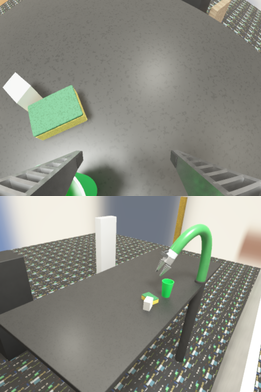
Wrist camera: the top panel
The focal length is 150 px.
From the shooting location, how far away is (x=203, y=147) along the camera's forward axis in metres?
0.249

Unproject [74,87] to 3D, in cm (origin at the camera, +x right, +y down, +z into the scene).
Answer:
(-11.4, -2.1, 30.1)

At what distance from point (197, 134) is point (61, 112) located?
0.800ft

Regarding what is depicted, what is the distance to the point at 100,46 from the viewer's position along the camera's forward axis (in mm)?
353

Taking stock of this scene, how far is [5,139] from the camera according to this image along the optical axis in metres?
0.244

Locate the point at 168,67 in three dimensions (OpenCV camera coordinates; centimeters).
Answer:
(8.4, -6.6, 32.6)

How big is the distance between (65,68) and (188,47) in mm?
304

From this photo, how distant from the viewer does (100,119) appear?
27.2 cm

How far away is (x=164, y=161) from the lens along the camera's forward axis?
240 mm

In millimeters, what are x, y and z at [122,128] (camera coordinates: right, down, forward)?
(-13, 54, 265)

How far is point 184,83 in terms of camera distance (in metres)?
0.308

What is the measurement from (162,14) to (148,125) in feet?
1.144

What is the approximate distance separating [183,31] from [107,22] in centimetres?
21.5

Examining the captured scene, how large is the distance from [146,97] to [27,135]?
248mm

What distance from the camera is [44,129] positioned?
226mm

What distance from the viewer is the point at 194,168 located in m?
0.075

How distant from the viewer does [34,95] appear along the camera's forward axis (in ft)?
0.826
